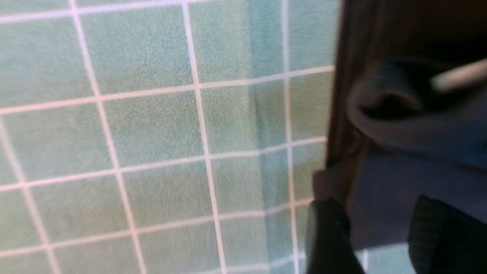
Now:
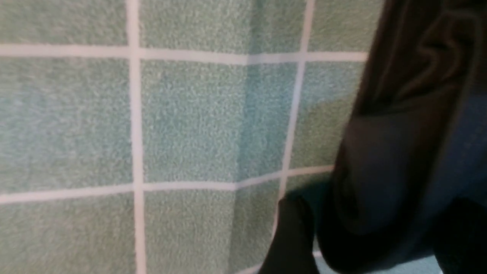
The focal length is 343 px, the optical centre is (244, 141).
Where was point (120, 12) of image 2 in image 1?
[201, 143]
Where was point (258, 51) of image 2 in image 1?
[265, 148]
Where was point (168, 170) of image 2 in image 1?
[229, 210]
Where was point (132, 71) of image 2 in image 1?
[208, 166]
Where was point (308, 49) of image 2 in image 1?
[291, 142]
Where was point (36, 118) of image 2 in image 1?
[170, 192]
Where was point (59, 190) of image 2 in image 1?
[180, 224]
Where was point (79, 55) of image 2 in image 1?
[186, 163]
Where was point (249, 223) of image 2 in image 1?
[278, 236]
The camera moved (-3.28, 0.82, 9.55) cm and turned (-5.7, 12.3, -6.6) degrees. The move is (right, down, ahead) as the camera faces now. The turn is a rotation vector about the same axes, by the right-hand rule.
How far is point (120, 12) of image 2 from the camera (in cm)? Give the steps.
In image 1: (201, 143)
Lens distortion: small
Without the rotation = (201, 143) rotated by (5.7, -12.3, 6.6) degrees = (125, 98)
Disparity in y = 98 − 12 = 86 px
Pixels from centre = 98 − 141 = -43 px
Depth = (focal length × move down − pixels from centre × move ahead) ÷ disparity = (343 × 0.82 − (-43) × 9.55) ÷ 86 = (281.26 − (-410.65)) ÷ 86 = 691.91 ÷ 86 = 8.0 cm
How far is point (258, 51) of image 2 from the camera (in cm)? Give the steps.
In image 1: (265, 148)
Lens distortion: small
Without the rotation = (265, 148) rotated by (5.7, -12.3, 6.6) degrees = (192, 112)
Disparity in x = 192 − 258 = -66 px
Pixels from centre = 192 − 244 = -52 px
Depth = (focal length × move right − pixels from centre × move ahead) ÷ disparity = (343 × (-3.28) − (-52) × 9.55) ÷ (-66) = (-1125.04 − (-496.6)) ÷ (-66) = -628.44 ÷ (-66) = 9.5 cm
